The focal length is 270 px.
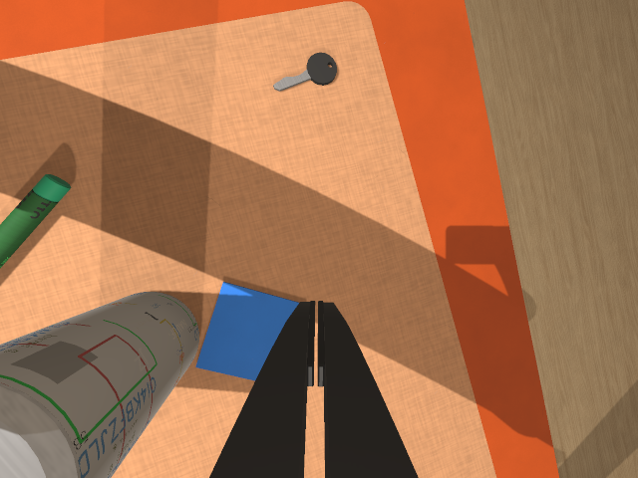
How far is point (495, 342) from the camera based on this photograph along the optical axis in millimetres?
226

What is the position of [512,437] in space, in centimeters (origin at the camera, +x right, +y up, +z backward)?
(16.7, -17.2, -22.9)

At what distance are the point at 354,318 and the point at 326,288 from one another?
0.107 ft

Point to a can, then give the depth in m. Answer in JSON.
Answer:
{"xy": [91, 385], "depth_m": 0.089}

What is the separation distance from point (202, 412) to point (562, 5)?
68.79 inches

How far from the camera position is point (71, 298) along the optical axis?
178 millimetres

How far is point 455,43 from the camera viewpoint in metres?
0.22

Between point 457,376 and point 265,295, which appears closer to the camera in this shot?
point 265,295

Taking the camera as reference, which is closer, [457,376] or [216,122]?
[216,122]

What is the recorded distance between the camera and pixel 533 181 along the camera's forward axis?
105.2cm

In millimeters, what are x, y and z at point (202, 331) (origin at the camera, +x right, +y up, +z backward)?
(-84, -66, -191)

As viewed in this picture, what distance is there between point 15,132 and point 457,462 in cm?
40.7

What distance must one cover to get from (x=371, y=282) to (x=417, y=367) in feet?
0.26

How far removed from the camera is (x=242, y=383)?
195mm

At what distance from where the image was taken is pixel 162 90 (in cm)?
18.7

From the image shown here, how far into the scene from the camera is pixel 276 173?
0.651 ft

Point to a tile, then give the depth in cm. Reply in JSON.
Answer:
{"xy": [243, 331], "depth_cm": 19.3}

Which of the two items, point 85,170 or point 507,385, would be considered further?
point 507,385

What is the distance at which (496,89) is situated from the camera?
3.370ft

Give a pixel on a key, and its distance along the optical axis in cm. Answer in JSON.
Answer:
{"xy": [312, 73], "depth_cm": 19.9}
